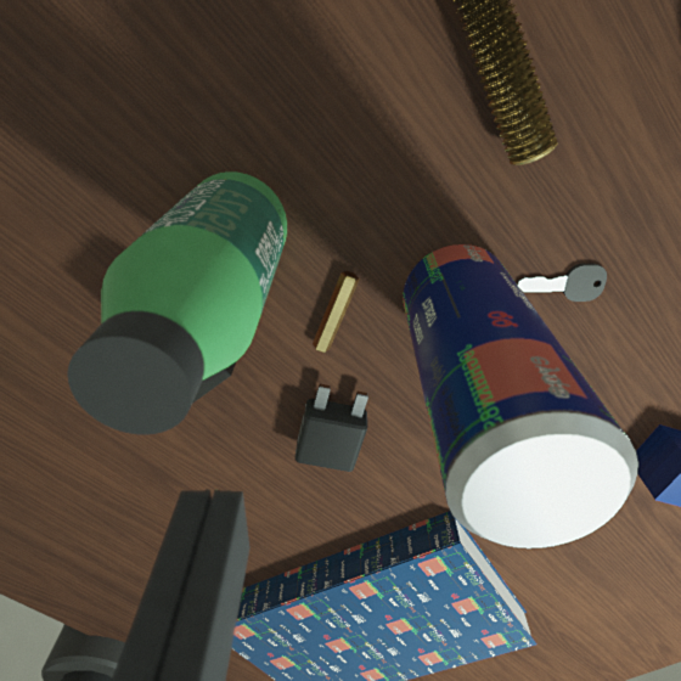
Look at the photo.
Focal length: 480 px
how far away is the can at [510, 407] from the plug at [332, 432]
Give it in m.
Looks like 0.157 metres.
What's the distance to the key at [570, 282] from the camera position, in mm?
It's about 242 millimetres away.
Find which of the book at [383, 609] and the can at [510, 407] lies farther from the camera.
The book is farther.
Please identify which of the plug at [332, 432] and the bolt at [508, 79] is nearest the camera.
the bolt
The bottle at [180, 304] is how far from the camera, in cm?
Around 12.9 centimetres.
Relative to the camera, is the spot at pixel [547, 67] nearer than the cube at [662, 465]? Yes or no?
yes
